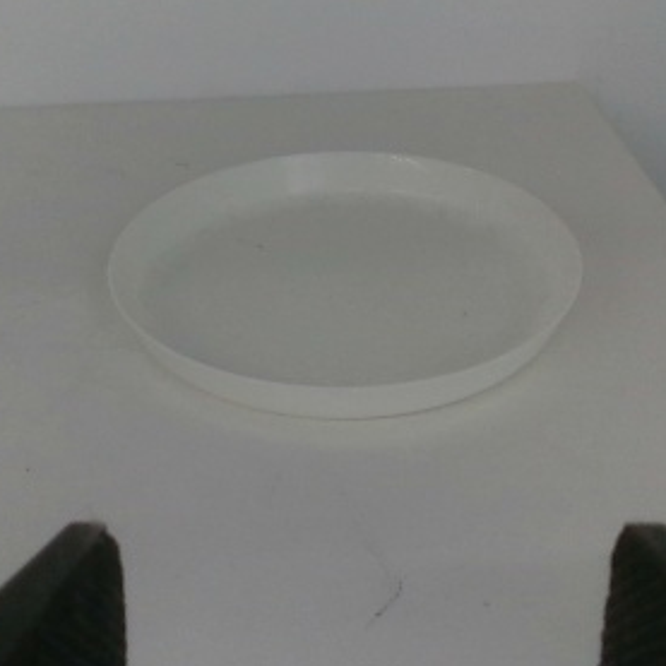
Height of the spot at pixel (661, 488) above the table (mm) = 0
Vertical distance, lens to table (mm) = 231
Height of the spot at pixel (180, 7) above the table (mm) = 53
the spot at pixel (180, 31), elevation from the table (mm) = 40
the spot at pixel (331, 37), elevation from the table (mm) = 32
